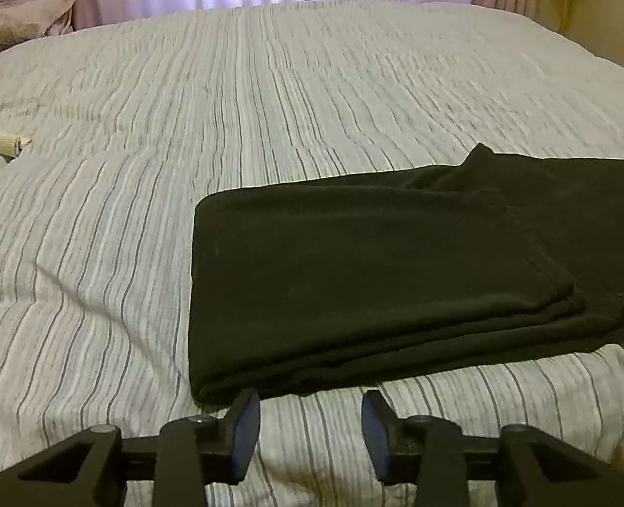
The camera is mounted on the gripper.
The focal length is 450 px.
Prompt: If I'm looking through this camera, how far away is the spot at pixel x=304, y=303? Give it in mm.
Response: 267

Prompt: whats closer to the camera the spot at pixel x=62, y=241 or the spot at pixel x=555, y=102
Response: spot at pixel x=62, y=241

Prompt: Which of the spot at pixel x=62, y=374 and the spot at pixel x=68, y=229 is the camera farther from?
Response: spot at pixel x=68, y=229

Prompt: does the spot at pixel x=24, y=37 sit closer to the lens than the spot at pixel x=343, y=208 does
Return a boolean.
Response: False

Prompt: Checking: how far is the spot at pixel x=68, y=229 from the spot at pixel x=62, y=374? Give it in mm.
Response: 167

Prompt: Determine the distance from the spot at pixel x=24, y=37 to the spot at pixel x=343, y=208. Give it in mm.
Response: 1522

